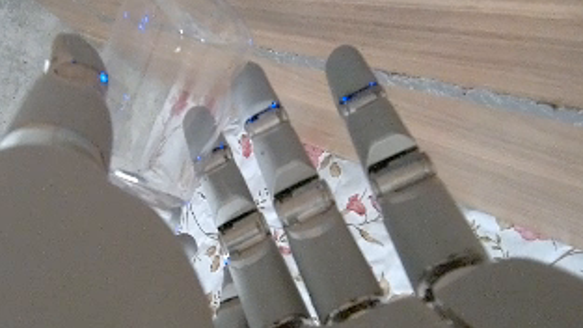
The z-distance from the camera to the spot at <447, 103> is 28.8 centimetres.
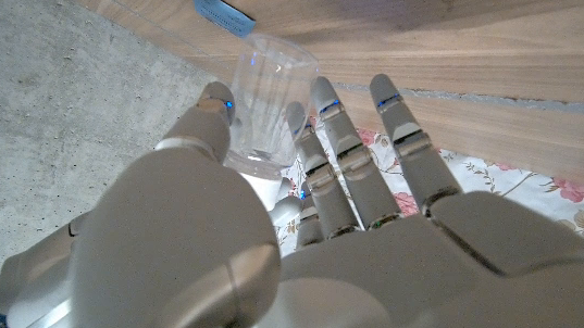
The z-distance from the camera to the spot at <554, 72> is 15.7 centimetres.
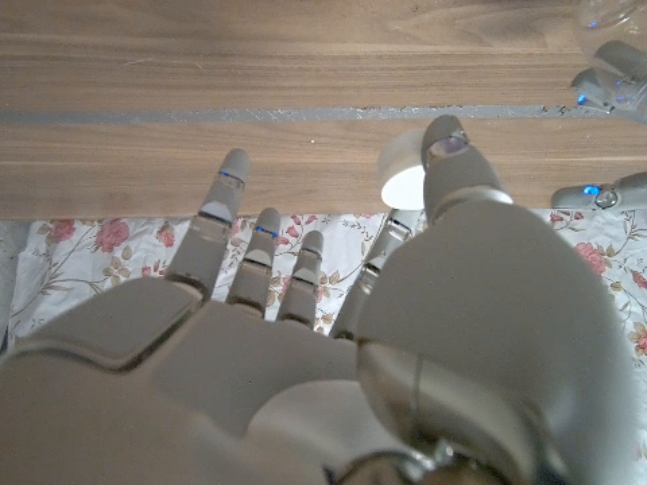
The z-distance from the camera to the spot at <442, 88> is 33.2 centimetres.
